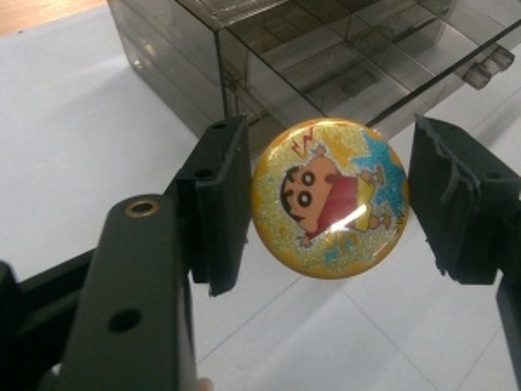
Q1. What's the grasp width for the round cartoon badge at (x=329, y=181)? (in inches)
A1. 1.6in

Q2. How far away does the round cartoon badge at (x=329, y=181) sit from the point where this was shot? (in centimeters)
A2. 9.4cm

